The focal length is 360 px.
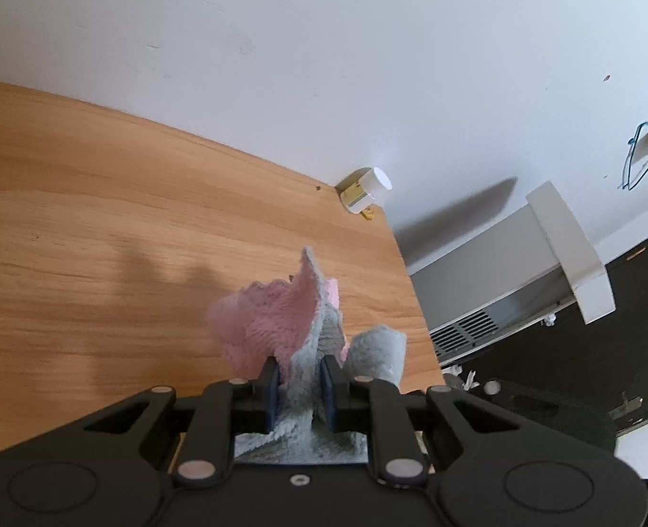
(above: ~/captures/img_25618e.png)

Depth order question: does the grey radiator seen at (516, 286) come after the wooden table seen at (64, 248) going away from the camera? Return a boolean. true
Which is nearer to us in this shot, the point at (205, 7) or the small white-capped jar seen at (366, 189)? The point at (205, 7), by the look of it.
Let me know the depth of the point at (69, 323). Looks like 17.9 centimeters.
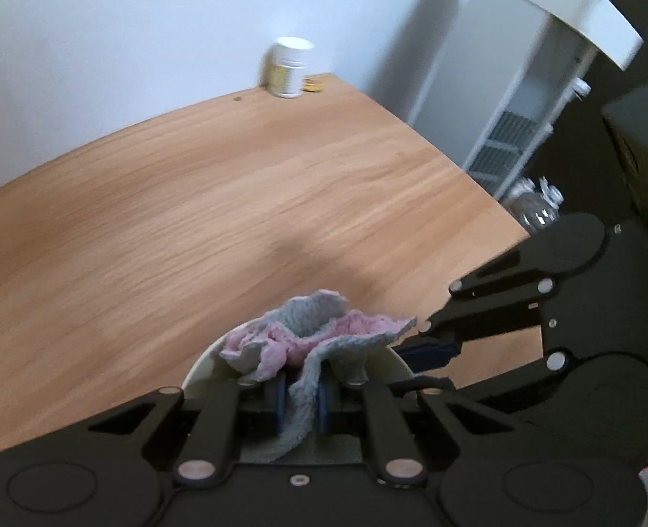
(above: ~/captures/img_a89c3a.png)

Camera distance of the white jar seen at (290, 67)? The camera is 36.1 centimeters from the white jar seen at (290, 67).
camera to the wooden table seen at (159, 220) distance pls Somewhere near 25.5 centimeters.
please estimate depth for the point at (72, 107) 24.2 centimeters or so.
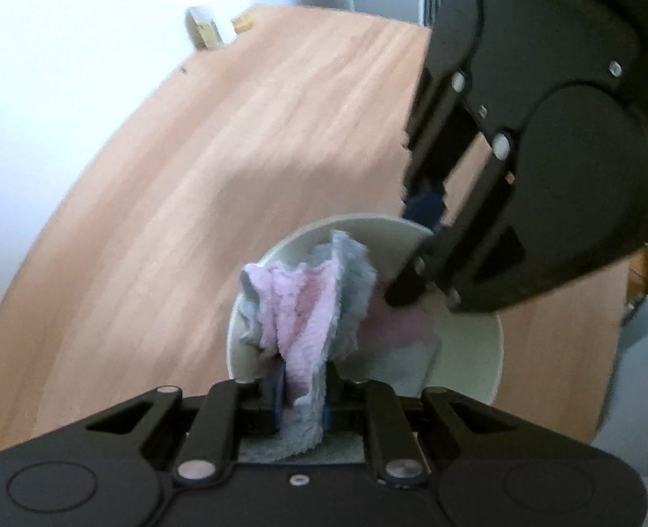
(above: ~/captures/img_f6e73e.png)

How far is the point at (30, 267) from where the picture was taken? Roughly 27.9 centimeters.
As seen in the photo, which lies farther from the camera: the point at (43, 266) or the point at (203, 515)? Probably the point at (43, 266).
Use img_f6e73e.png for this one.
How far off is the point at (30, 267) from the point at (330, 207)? About 31.0 centimeters apart.
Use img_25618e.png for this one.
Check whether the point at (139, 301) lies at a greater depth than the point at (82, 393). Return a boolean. true
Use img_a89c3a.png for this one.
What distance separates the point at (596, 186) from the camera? Looks like 93.0 centimeters.
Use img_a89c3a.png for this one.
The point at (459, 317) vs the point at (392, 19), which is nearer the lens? It looks like the point at (459, 317) is nearer.
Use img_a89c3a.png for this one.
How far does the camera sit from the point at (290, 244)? 27.2 centimeters from the camera.
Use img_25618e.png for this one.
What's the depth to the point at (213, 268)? Roughly 28.8 centimeters from the viewpoint.
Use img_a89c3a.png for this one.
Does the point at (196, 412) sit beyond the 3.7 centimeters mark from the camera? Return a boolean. true
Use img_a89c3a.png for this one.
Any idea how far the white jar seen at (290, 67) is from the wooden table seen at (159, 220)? Roughly 23.3 centimeters.
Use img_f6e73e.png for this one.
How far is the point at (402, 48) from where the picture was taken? Estimated at 33.7 centimeters.
